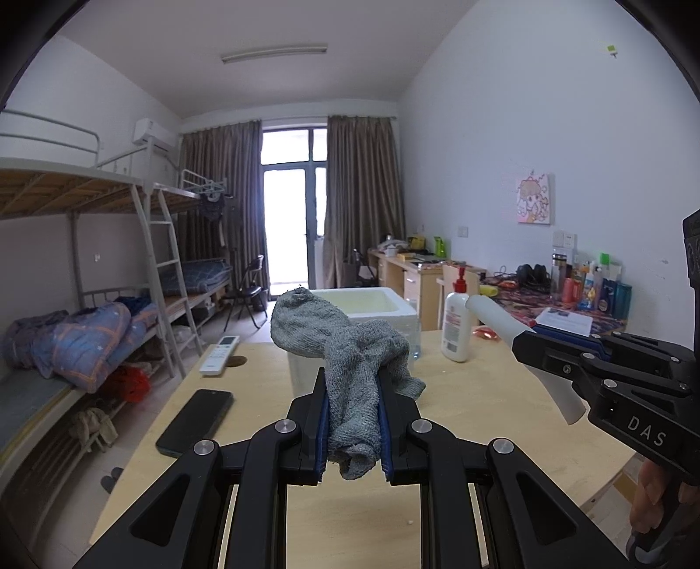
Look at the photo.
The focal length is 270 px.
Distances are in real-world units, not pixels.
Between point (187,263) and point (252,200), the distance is 1.3m.
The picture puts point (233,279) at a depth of 3.5m.
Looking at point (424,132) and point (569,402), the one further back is point (424,132).
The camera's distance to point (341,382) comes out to 0.1m.
